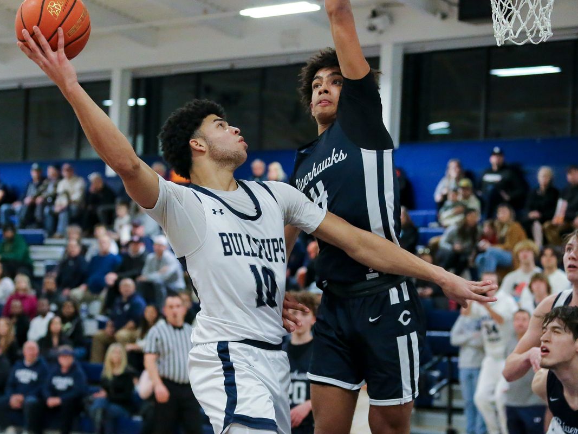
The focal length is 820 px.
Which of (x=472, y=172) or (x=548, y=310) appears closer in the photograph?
(x=548, y=310)

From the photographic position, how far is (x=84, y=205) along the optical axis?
56.8ft

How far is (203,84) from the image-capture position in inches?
736

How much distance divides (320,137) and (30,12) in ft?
4.98

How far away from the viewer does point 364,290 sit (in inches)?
156

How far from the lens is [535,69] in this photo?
1513 centimetres

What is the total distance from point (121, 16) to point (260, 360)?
49.1ft

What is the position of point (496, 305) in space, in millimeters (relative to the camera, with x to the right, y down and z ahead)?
(2362, 1008, 9296)

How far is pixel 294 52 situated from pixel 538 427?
1085 cm

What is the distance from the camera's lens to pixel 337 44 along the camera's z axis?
12.4 ft

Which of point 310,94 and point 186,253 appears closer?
point 186,253

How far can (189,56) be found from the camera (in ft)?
60.0

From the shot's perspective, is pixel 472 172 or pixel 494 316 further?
pixel 472 172

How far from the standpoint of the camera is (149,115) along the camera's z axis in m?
19.3

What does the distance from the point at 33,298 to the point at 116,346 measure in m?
3.45

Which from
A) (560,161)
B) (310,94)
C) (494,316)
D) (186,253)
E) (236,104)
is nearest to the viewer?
(186,253)

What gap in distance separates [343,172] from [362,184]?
11 centimetres

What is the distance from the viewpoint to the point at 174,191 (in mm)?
3591

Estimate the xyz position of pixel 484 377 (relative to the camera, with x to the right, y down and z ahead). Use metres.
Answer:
(2.14, 1.77, 8.98)

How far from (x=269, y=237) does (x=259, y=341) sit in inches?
19.0

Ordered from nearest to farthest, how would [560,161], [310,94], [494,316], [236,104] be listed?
1. [310,94]
2. [494,316]
3. [560,161]
4. [236,104]

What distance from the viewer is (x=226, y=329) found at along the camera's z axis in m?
3.61

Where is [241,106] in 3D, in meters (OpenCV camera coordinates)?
(-1.07, -2.50, 18.45)
